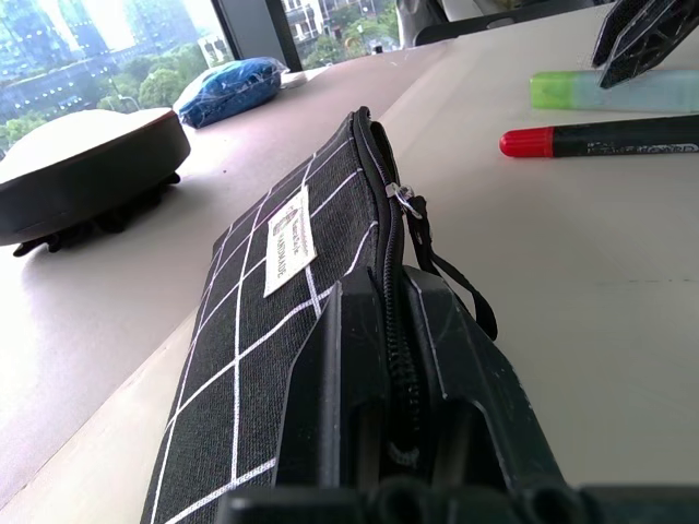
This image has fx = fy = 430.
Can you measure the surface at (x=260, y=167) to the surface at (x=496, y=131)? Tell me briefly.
They're about 0.215 metres apart.
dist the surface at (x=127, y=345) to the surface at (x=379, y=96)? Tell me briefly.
About 0.383 metres, straight-line.
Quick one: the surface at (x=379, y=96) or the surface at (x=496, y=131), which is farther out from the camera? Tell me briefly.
I think the surface at (x=379, y=96).
